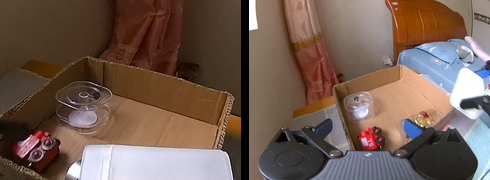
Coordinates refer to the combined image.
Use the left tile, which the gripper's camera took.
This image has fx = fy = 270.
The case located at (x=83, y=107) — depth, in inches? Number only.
13.8
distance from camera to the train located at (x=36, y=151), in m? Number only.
0.291
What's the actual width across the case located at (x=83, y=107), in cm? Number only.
8.1
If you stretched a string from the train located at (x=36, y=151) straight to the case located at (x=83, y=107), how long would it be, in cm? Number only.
9.2
